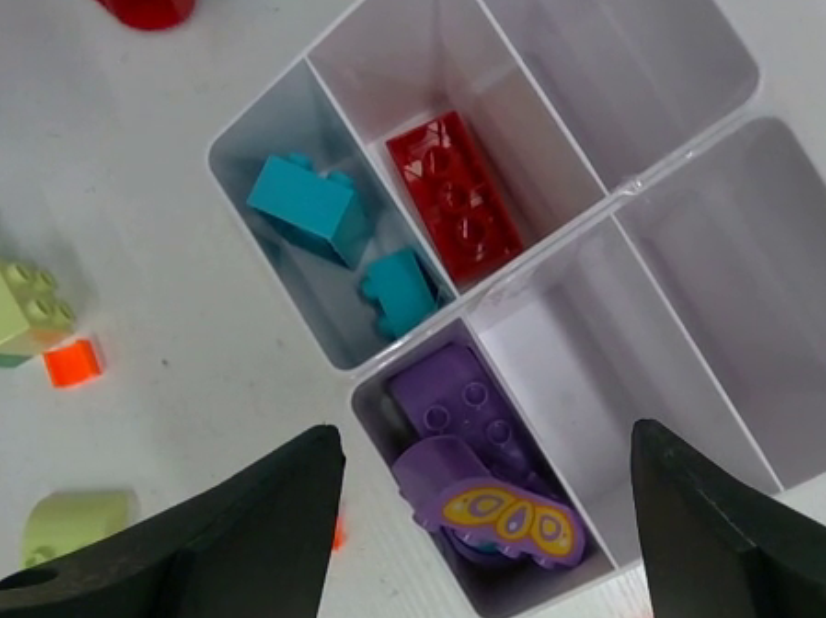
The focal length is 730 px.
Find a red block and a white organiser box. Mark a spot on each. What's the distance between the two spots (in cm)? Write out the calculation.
Red block: at (440, 164), depth ≈ 29.9 cm
White organiser box: at (694, 289), depth ≈ 30.0 cm
Gap across the image ≈ 11.6 cm
Depth gap = 30.0 - 29.9 = 0.1 cm
Straight-line distance = sqrt(gap across the image^2 + depth gap^2) = sqrt(11.6^2 + 0.1^2) = 11.6 cm
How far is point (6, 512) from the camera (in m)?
0.297
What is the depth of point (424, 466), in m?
0.227
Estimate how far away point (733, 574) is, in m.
0.082
